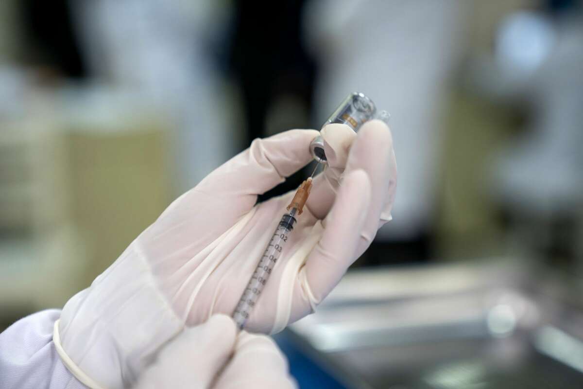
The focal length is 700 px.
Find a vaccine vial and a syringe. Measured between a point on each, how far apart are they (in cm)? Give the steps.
Vaccine vial: pixel (348, 117), depth ≈ 32.3 cm
Syringe: pixel (271, 254), depth ≈ 30.8 cm
Offset across the image ≈ 7.2 cm
Depth offset = 32.3 − 30.8 = 1.5 cm
Total distance = √(offset across the image² + depth offset²) = √(7.2² + 1.5²) = 7.4 cm
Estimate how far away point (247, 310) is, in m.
0.300
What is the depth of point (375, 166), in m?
0.290
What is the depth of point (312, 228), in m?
0.326
